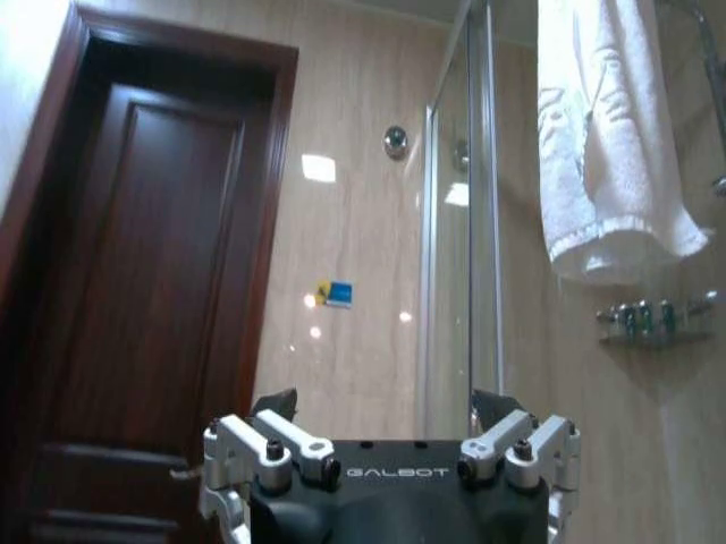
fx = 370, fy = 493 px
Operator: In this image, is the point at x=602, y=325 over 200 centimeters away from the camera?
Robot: No.
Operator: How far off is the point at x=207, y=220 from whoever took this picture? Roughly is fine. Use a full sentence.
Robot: Seen from the camera, the point at x=207, y=220 lies at a depth of 131 centimeters.
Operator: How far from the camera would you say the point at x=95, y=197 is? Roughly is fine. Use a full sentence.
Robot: The camera sees the point at x=95, y=197 at a depth of 129 centimeters.
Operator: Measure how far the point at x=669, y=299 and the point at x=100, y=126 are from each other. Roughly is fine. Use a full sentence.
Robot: The point at x=669, y=299 and the point at x=100, y=126 are 209 centimeters apart.
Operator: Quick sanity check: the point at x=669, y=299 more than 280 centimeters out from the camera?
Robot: No.
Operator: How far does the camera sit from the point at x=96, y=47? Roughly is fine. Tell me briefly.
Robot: The depth of the point at x=96, y=47 is 134 centimeters.
